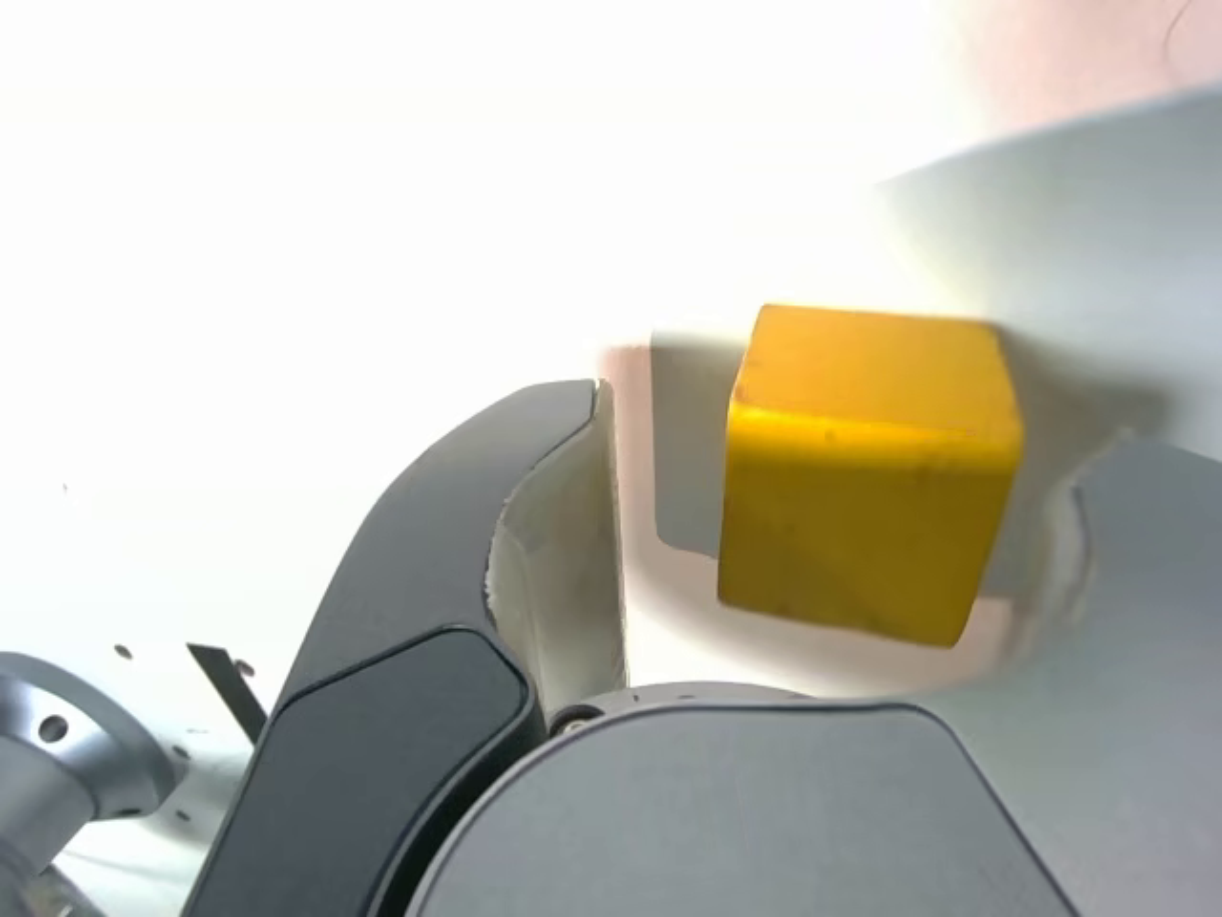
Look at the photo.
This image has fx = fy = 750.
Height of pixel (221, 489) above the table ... 0.0 cm.
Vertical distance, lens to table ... 13.4 cm.
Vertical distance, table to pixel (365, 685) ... 9.7 cm.
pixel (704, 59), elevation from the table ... 0.0 cm.
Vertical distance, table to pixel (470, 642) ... 9.0 cm.
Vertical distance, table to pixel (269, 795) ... 10.9 cm.
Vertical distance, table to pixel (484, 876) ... 11.1 cm.
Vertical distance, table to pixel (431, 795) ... 10.5 cm.
